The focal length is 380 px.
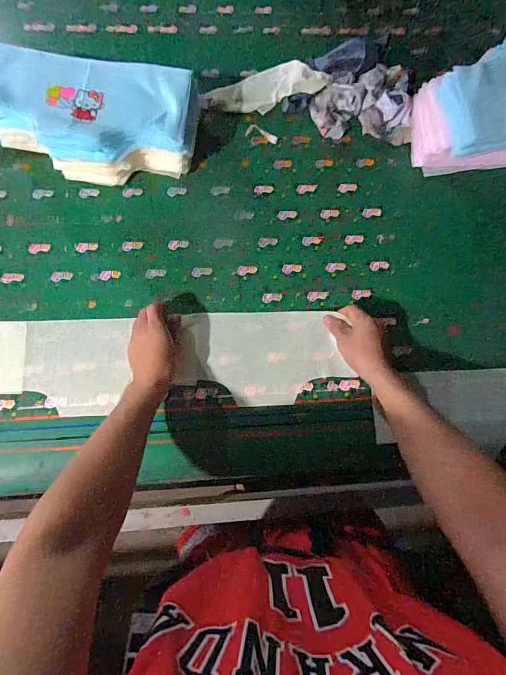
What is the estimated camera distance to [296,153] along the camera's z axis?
693 millimetres

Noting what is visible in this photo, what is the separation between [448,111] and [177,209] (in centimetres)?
48.1

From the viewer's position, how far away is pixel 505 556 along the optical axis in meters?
0.342

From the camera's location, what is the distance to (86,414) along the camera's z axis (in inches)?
22.71

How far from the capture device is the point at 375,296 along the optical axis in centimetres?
64.7

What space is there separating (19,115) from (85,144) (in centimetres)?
10.5

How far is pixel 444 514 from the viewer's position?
399mm

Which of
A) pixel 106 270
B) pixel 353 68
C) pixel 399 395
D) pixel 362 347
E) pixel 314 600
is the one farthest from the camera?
pixel 353 68

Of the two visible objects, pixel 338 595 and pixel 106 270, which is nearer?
pixel 338 595

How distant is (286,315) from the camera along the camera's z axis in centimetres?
62.6

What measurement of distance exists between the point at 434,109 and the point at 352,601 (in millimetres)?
737

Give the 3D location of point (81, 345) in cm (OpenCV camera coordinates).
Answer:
(-26.9, 1.3, 59.2)

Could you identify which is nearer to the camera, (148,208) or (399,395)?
(399,395)

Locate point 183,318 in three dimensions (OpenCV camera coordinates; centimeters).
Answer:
(-11.2, -3.1, 60.9)

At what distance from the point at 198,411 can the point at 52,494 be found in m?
0.248

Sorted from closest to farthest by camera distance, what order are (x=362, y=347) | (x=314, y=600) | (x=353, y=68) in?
1. (x=314, y=600)
2. (x=362, y=347)
3. (x=353, y=68)

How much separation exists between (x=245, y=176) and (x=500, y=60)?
45.2 cm

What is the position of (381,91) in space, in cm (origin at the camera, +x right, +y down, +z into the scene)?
(22.9, -43.8, 67.3)

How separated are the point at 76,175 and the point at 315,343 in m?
0.502

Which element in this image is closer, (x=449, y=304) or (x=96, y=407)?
(x=96, y=407)

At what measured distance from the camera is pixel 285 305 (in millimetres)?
631

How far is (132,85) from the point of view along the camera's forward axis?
58.8 centimetres

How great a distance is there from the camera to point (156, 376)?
516 millimetres
